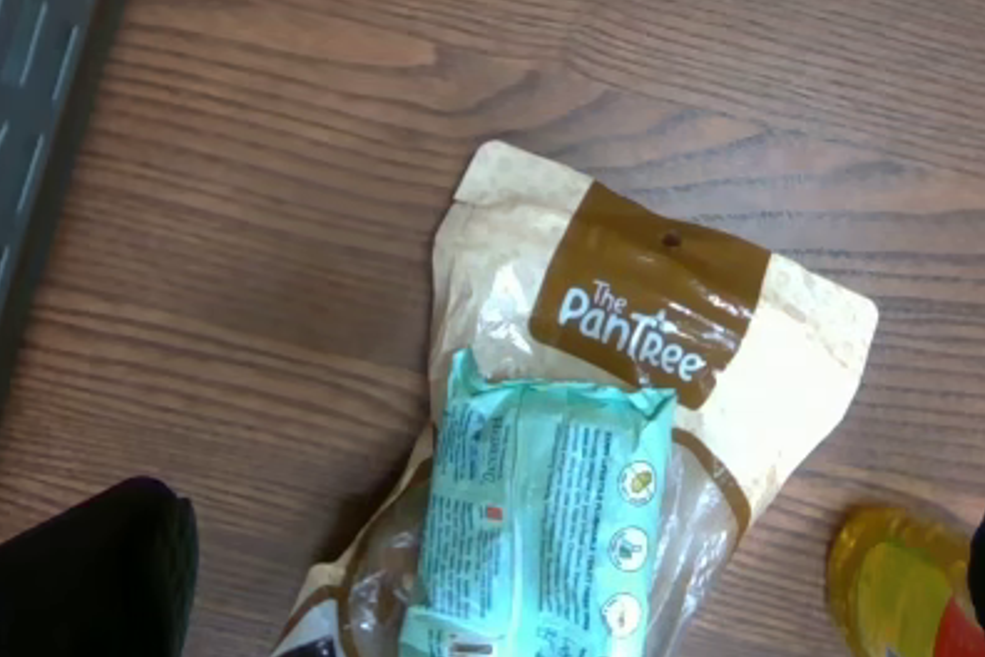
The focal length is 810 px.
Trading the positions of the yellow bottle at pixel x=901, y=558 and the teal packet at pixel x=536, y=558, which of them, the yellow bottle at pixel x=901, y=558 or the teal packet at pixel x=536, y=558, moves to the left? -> the yellow bottle
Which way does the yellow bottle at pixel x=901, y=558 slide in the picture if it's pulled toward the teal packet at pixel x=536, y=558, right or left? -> left
